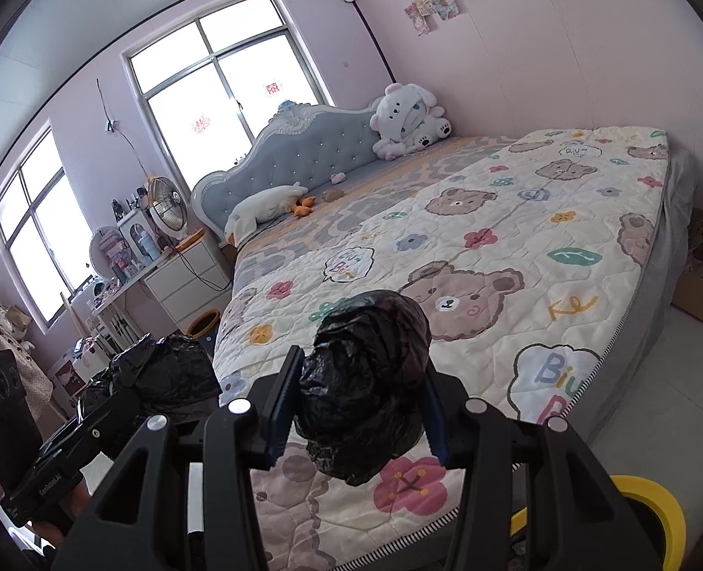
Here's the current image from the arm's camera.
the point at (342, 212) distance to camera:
4.3 ft
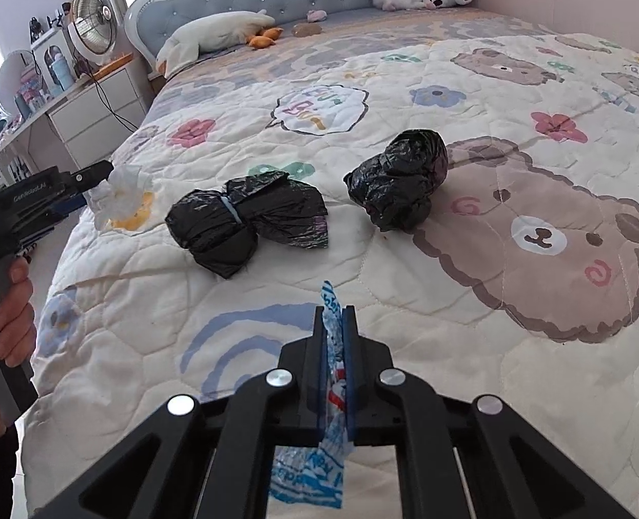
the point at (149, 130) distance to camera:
1.6 ft
